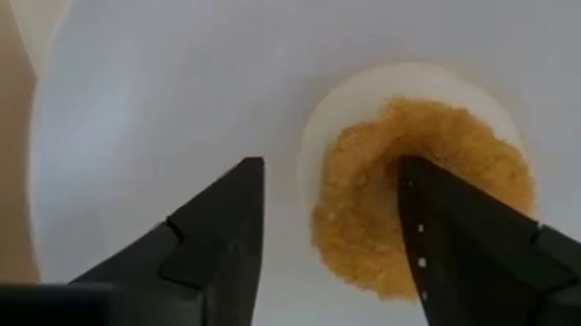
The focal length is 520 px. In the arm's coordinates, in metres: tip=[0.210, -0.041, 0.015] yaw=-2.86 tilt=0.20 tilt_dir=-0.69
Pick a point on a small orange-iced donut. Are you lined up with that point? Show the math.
Small orange-iced donut: pixel (362, 197)
Where the gripper would land: (316, 172)
Offset right in the image ≈ 0.010 m
Offset up in the image ≈ -0.004 m
Image right, in the arm's axes = (cos(yaw), sin(yaw)) = (cos(-2.86), sin(-2.86)) = (-0.961, -0.278)
Image up, in the arm's axes = (-sin(yaw), cos(yaw)) = (0.278, -0.961)
Move = offset right × image right + offset up × image up = 0.010 × (-0.961, -0.278) + (-0.004) × (0.278, -0.961) = (-0.011, 0.001) m
Goal = tip + move = (0.210, -0.041) + (-0.011, 0.001) = (0.199, -0.040) m
Distance to move = √((-0.011)² + 0.001²) = 0.011 m
Lined up (within 0.02 m)? 0.011 < 0.02, so yes
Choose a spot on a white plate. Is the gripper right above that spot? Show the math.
White plate: pixel (168, 34)
Where the gripper would land: (316, 172)
Offset right in the image ≈ -0.034 m
Offset up in the image ≈ 0.029 m
Image right, in the arm's axes = (cos(yaw), sin(yaw)) = (cos(-2.86), sin(-2.86)) = (-0.961, -0.278)
Image up, in the arm's axes = (-sin(yaw), cos(yaw)) = (0.278, -0.961)
Move = offset right × image right + offset up × image up = -0.034 × (-0.961, -0.278) + 0.029 × (0.278, -0.961) = (0.041, -0.018) m
Goal = tip + move = (0.210, -0.041) + (0.041, -0.018) = (0.251, -0.059) m
Distance to move = √(0.041² + (-0.018)²) = 0.045 m
Lined up (within 0.02 m)? 0.045 ≥ 0.02, so no
